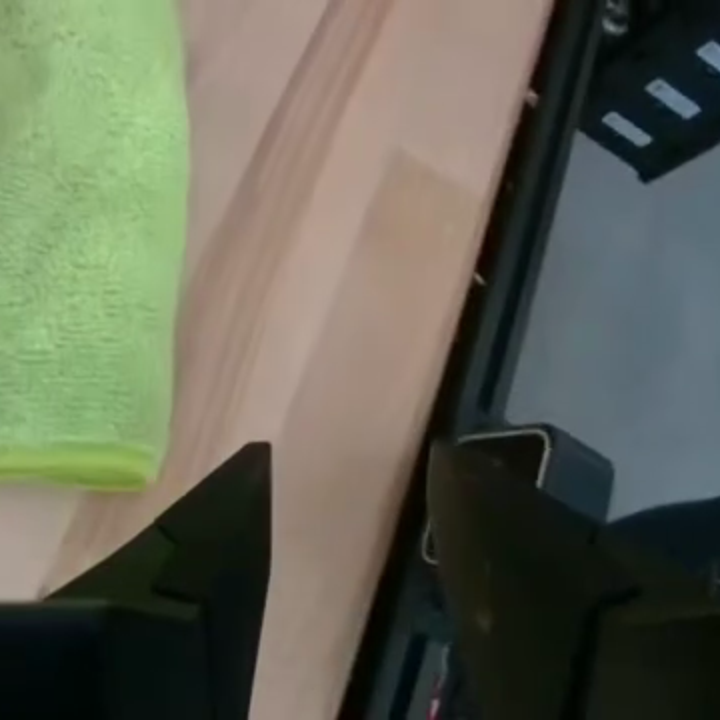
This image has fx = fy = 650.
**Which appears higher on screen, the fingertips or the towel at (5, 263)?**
the towel at (5, 263)

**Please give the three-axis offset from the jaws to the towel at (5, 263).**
left by 0.084 metres, then up by 0.024 metres, then forward by 0.070 metres

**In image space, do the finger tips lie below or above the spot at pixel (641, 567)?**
above

